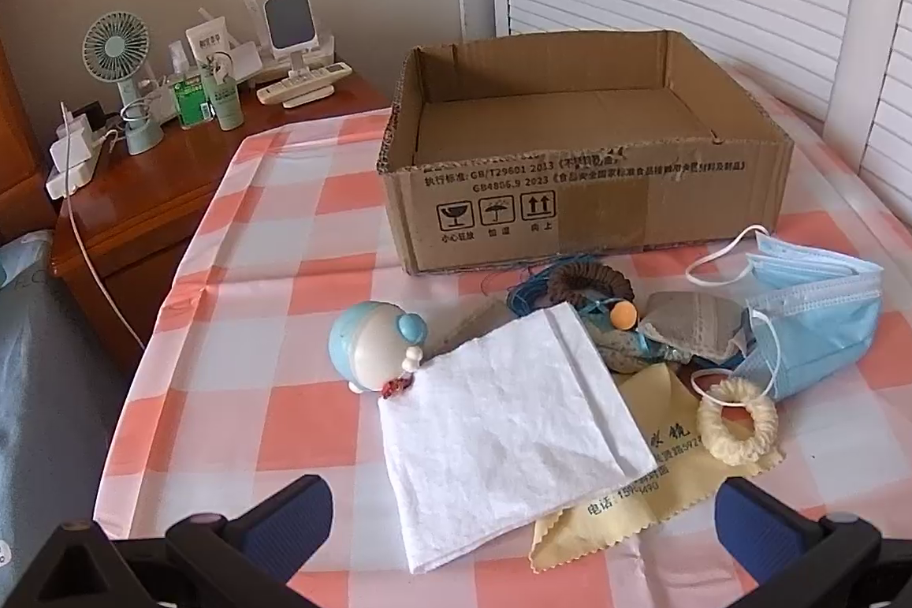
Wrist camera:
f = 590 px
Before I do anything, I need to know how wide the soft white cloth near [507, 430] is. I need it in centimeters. Roughly 11.0 centimeters.
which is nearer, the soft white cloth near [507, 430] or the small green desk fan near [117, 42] Going with the soft white cloth.
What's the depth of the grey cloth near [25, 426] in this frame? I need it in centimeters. Depth: 40.8 centimeters.
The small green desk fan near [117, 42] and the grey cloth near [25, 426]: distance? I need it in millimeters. roughly 525 millimeters
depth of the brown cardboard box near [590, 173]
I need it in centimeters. Approximately 32.7 centimeters.
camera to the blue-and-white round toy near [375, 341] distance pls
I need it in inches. About 11.0 inches.
